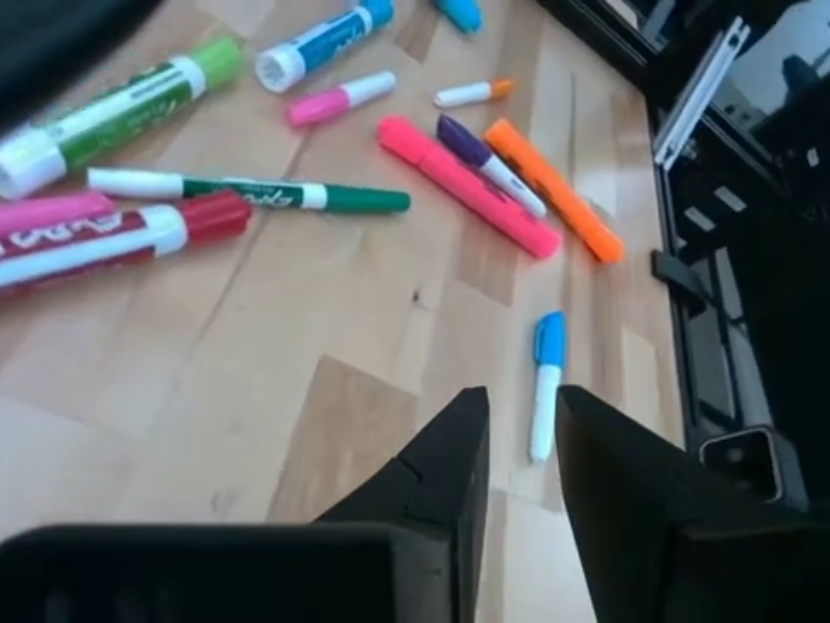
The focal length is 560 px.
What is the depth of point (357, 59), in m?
0.324
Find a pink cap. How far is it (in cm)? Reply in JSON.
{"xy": [6, 218], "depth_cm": 16.8}
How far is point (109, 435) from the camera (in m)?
0.170
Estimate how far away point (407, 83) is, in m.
0.343
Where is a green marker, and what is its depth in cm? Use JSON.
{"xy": [144, 184], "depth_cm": 20.5}
